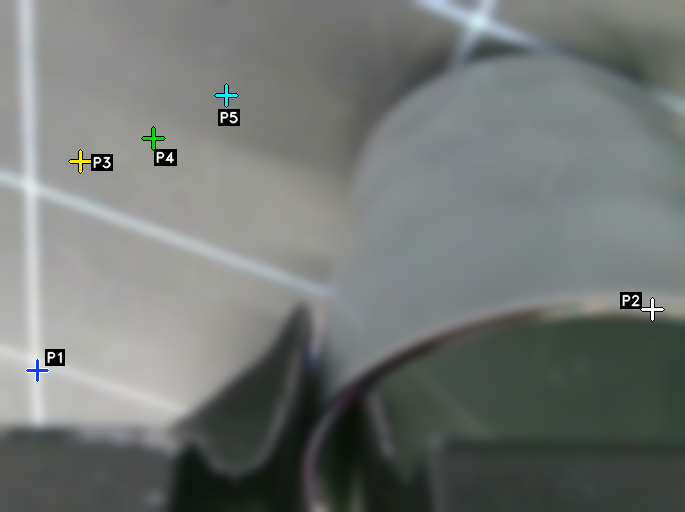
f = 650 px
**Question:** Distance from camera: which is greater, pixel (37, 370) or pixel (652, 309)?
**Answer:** pixel (37, 370)

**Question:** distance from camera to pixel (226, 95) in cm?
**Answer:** 17.6 cm

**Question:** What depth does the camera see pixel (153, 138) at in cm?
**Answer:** 19.0 cm

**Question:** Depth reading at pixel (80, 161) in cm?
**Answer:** 20.1 cm

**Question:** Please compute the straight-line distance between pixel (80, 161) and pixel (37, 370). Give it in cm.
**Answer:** 13.0 cm

